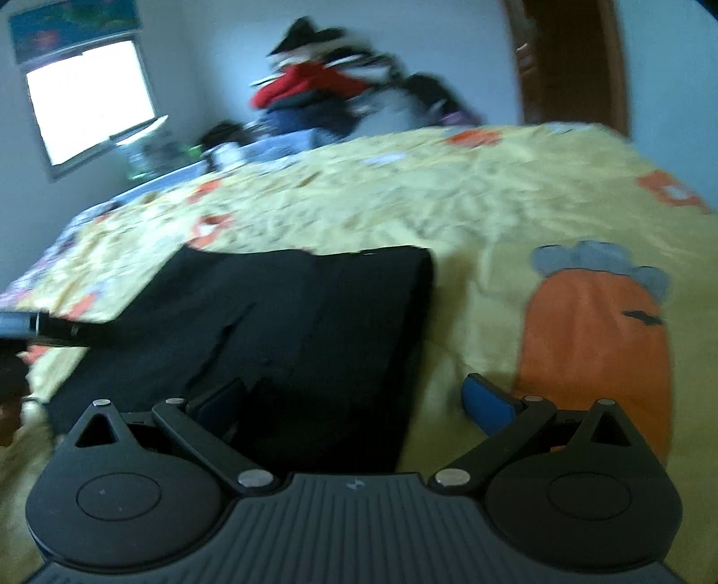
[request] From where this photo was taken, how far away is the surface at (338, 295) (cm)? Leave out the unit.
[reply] 19.0
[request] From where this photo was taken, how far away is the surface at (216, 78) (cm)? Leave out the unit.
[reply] 238.8
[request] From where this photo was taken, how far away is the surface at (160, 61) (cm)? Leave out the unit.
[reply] 206.8
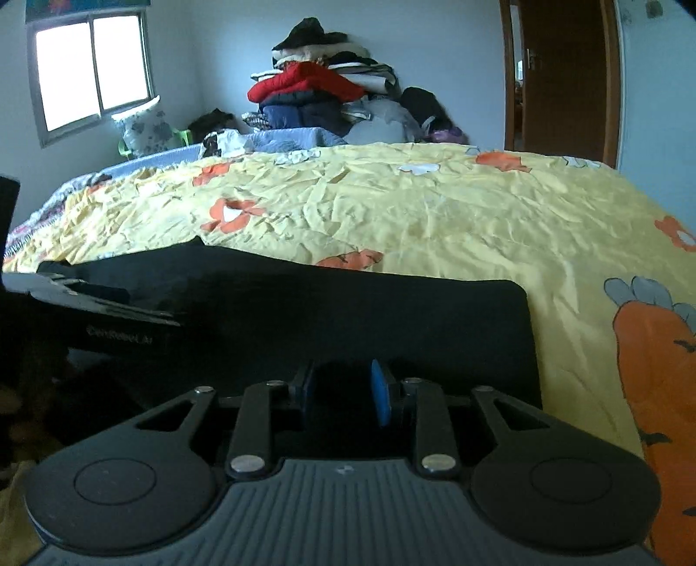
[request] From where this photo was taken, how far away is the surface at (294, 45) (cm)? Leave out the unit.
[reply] 167.0
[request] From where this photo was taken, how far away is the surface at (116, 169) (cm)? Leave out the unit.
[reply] 122.4
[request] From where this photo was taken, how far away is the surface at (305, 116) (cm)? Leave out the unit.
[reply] 164.8
